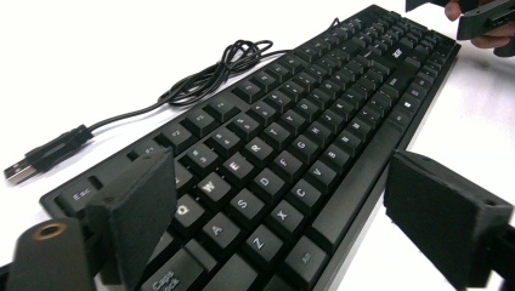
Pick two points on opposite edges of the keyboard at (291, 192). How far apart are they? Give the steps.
Physical size ~ 13.9 cm
Edge pixels: (228, 87), (338, 270)
Apparent size = sqrt((338 - 228)**2 + (270 - 87)**2) = 214 px
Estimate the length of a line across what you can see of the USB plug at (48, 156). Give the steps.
Physical size ~ 1.3 cm
Edge pixels: (43, 145), (53, 165)
Apparent size = sqrt((53 - 43)**2 + (165 - 145)**2) = 22 px
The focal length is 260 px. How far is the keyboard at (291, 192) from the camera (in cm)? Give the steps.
Distance = focal length * physical size / apparent size = 260 * 13.9 / 214 = 16.9 cm
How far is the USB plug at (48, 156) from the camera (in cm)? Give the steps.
Distance = focal length * physical size / apparent size = 260 * 1.3 / 22 = 15.4 cm
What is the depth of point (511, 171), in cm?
20.9
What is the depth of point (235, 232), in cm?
12.6
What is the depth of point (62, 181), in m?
0.149
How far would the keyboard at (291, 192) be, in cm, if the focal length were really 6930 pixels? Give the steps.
Distance = focal length * physical size / apparent size = 6930 * 13.9 / 214 = 450.1 cm
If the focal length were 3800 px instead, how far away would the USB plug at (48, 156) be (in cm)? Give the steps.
Distance = focal length * physical size / apparent size = 3800 * 1.3 / 22 = 224.5 cm
